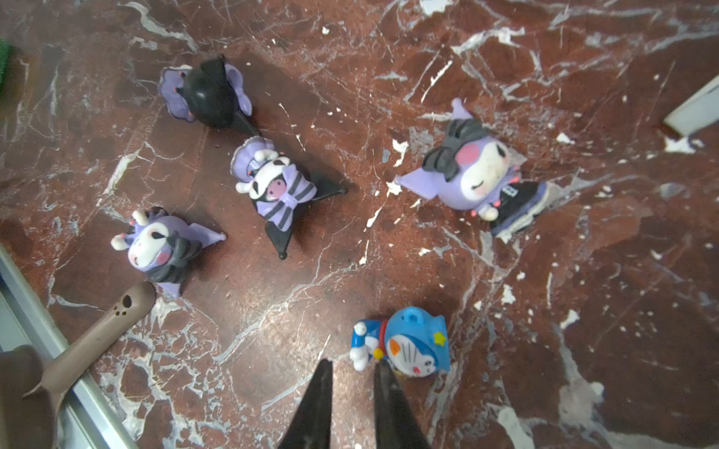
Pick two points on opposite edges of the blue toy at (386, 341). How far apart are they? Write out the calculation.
Physical size ≈ 4.7 cm
Edges: (350, 341), (448, 341)
Apparent size = 448 - 350 = 98 px
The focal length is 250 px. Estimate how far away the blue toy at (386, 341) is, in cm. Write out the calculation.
Depth = focal length × physical size / apparent size = 250 × 4.7 / 98 = 12.0 cm
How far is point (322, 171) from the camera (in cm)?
16.8
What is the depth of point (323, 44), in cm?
18.8
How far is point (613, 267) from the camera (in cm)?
12.4
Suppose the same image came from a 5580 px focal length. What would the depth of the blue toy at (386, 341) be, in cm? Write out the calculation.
Depth = focal length × physical size / apparent size = 5580 × 4.7 / 98 = 267.6 cm
